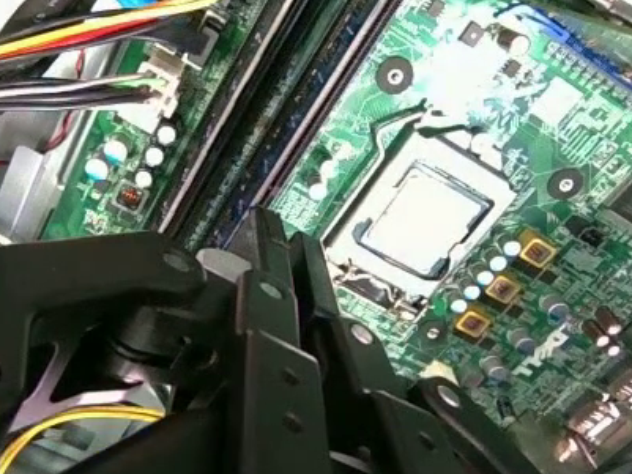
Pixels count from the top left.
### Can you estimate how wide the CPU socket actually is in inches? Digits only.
2.3

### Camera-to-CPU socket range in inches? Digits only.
8.7

